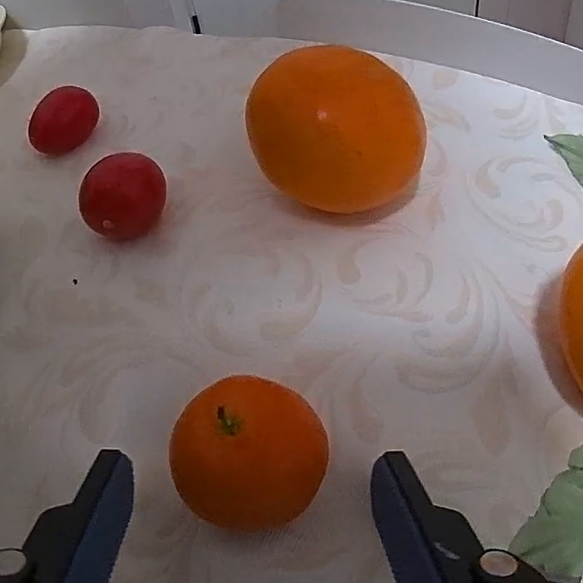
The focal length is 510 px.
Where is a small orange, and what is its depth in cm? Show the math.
Position in the image: (249, 452)
Edge pixels: (177, 418), (318, 492)
Apparent size = √((318 − 177)² + (492 − 418)²) = 159 px
Physical size ≈ 3.5 cm
Depth = focal length × physical size / apparent size = 510 × 3.5 / 159 = 11.2 cm
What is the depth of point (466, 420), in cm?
12.7
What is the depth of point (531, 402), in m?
0.126
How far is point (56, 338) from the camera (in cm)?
16.1
